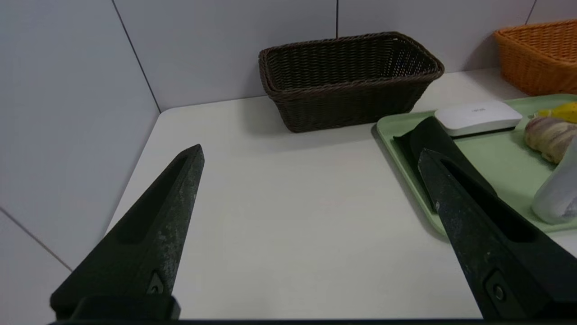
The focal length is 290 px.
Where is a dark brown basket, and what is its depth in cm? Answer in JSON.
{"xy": [321, 78], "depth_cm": 61.5}
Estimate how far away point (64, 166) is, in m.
0.342
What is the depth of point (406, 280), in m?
0.308
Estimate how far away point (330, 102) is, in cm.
47.4
